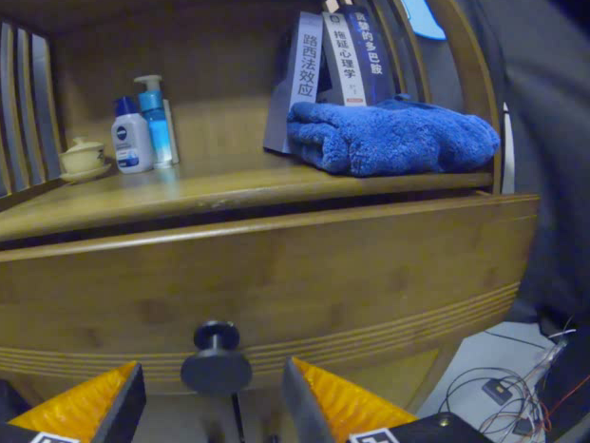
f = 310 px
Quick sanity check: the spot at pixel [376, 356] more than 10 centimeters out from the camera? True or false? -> true
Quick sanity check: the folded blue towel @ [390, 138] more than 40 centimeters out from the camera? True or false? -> false
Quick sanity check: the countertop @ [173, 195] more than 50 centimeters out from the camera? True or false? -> false
